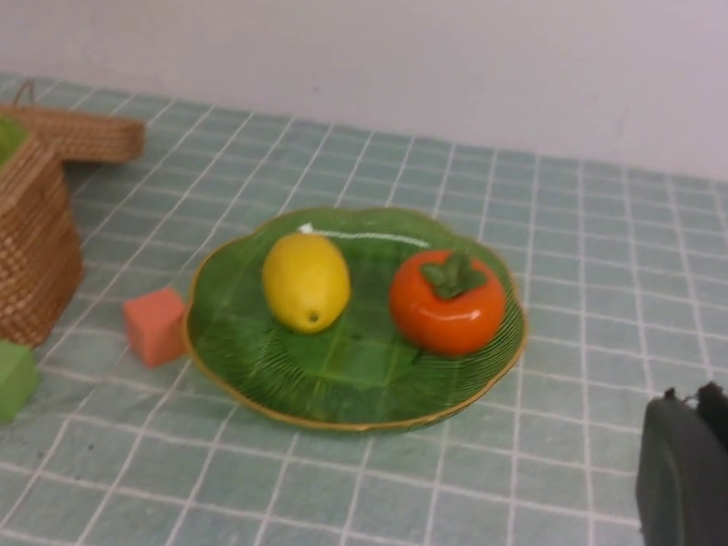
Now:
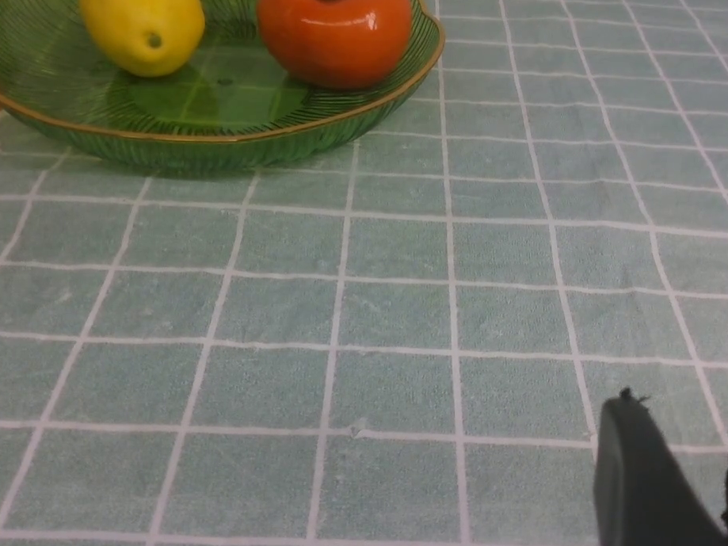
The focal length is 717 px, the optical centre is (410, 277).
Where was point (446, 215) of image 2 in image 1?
[510, 497]
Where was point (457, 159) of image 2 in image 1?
[525, 435]
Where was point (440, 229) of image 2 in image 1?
[504, 510]
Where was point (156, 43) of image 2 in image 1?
[314, 318]
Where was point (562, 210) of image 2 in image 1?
[602, 502]
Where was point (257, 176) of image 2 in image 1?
[373, 437]
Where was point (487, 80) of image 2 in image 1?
[559, 352]
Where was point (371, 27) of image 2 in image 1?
[473, 320]
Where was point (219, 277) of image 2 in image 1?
[338, 536]
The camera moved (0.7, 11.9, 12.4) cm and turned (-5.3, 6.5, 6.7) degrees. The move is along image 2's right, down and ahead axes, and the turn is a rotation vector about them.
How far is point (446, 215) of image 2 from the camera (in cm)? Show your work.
In image 1: (510, 497)
Lens distortion: small
Without the rotation = (510, 497) rotated by (5.3, -6.5, -6.7) degrees = (447, 416)
Disparity in y = 416 - 215 = 201 px
Pixels from centre = 416 - 277 = 139 px
Depth = (focal length × move down - pixels from centre × move ahead) / disparity = (717 × 11.9 - 139 × 12.4) / 201 = (8532.3 - 1723.6) / 201 = 6808.7 / 201 = 33.9 cm
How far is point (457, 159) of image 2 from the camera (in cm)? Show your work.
In image 1: (525, 435)
Lens distortion: small
Without the rotation = (525, 435) rotated by (5.3, -6.5, -6.7) degrees = (455, 356)
Disparity in y = 356 - 159 = 197 px
Pixels from centre = 356 - 277 = 79 px
Depth = (focal length × move down - pixels from centre × move ahead) / disparity = (717 × 11.9 - 79 × 12.4) / 197 = (8532.3 - 979.6) / 197 = 7552.7 / 197 = 38.3 cm
